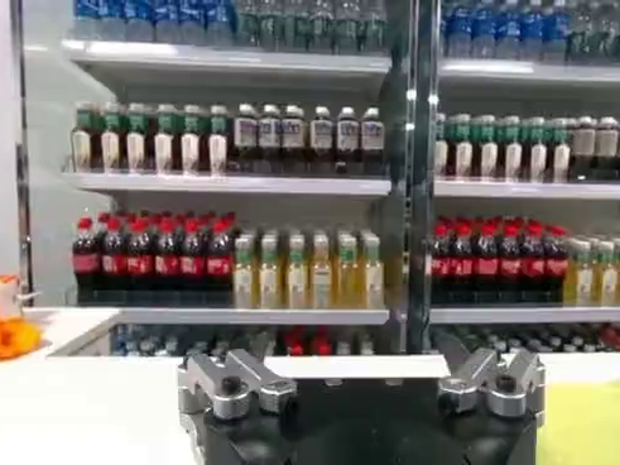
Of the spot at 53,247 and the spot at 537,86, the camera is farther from the spot at 53,247.
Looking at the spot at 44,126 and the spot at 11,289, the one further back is the spot at 44,126.
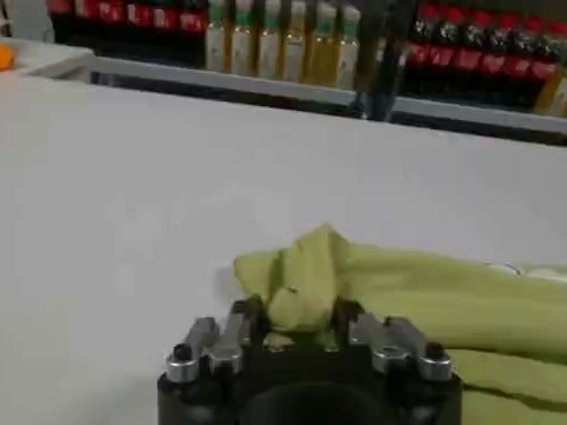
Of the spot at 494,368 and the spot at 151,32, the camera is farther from the spot at 151,32.
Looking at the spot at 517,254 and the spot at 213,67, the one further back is the spot at 213,67.
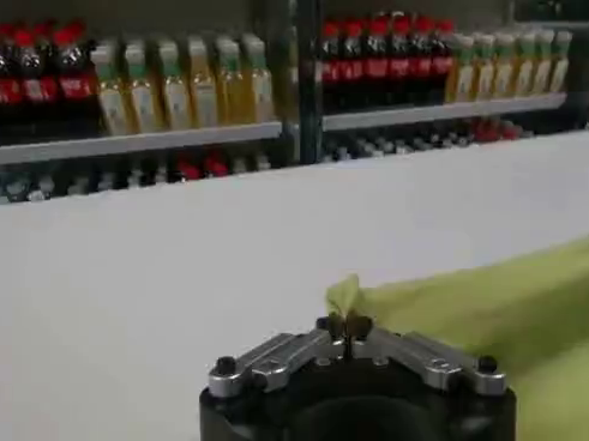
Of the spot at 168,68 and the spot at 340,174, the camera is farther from the spot at 168,68.
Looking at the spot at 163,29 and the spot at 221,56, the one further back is the spot at 163,29.
